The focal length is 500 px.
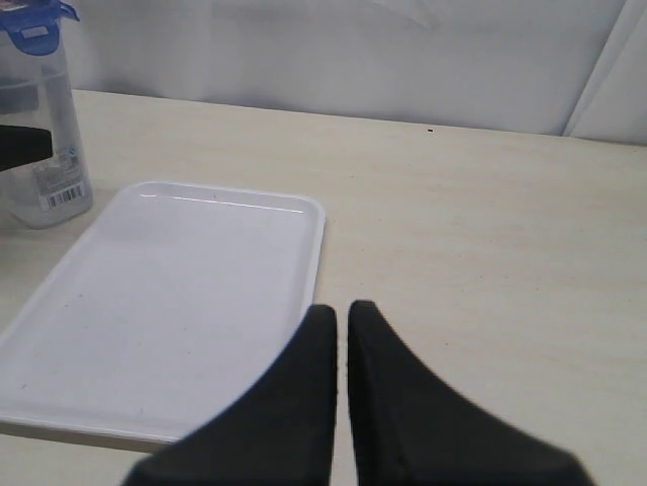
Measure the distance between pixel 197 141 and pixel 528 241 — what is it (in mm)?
384

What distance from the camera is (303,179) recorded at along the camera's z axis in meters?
0.54

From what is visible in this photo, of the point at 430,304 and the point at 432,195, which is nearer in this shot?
the point at 430,304

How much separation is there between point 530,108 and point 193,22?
45.1cm

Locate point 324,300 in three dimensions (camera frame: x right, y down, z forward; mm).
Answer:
(1, 62, 392)

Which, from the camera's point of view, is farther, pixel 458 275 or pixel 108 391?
pixel 458 275

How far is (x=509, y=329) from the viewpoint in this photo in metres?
0.38

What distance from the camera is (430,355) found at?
13.98 inches

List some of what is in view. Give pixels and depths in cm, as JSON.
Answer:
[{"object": "barcode label", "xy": [63, 195], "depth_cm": 44.4}]

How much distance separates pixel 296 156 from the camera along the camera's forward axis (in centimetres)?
58.5

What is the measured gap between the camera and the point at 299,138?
0.62 meters

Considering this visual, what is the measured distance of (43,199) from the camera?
0.43m

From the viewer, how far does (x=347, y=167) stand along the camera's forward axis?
22.46 inches

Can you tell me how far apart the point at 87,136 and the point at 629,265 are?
0.59 metres

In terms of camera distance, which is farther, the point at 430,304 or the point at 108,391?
the point at 430,304

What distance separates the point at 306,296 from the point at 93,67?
1.688 feet

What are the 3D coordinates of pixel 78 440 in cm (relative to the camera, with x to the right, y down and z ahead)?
(-13.9, 12.5, 28.8)

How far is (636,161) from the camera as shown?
641 mm
